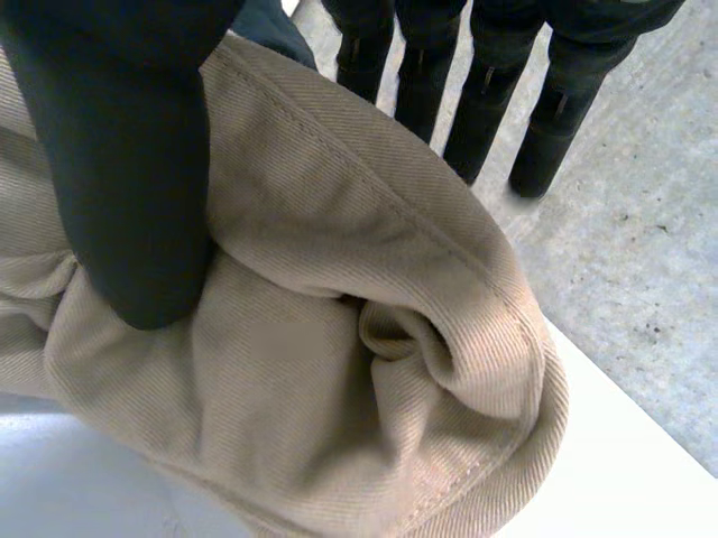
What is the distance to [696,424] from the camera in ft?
1.58

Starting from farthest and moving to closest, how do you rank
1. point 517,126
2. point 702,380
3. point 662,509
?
point 517,126, point 702,380, point 662,509

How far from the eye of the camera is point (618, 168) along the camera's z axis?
52.9 centimetres

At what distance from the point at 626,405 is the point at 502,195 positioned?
0.30 m

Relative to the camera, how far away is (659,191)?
0.51 meters

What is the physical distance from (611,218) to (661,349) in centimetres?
16.2

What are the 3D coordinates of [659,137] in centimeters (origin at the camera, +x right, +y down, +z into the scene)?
(35.3, -14.9, 50.8)

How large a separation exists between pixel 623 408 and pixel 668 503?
0.15 metres

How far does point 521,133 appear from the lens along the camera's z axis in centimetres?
59.7

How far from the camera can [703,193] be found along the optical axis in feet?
1.58

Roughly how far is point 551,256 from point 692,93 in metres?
0.23

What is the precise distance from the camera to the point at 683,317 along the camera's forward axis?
0.49m

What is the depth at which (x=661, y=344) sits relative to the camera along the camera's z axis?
501 millimetres

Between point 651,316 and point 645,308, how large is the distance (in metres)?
0.01

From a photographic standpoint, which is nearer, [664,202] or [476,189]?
[664,202]

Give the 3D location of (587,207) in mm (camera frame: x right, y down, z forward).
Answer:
(289, -72, 548)

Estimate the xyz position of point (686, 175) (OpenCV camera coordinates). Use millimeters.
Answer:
(372, -101, 493)

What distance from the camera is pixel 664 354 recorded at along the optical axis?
49.9 centimetres

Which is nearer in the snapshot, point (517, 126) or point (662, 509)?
point (662, 509)

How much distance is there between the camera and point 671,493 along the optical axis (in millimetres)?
338

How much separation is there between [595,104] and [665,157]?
0.10 metres

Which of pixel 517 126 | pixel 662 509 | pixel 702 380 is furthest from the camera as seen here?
pixel 517 126
